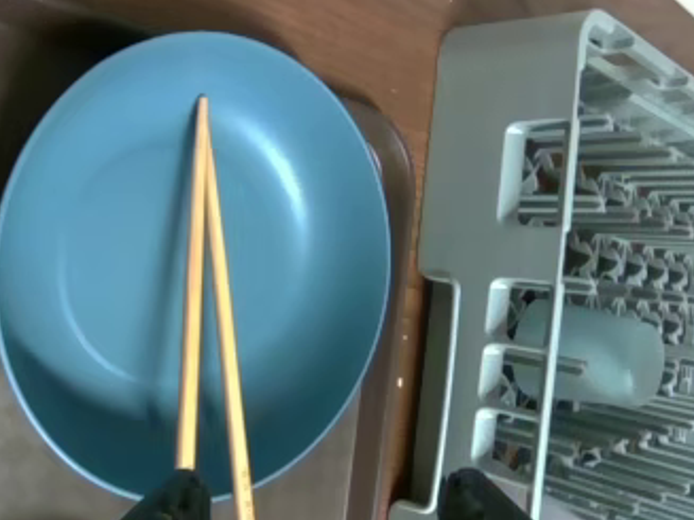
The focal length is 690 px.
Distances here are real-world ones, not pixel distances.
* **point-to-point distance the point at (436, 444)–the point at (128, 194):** 0.25 m
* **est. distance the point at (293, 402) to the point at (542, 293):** 0.17 m
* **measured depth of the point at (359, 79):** 0.41 m
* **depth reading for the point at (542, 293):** 0.42 m
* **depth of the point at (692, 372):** 0.76 m
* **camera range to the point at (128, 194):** 0.31 m
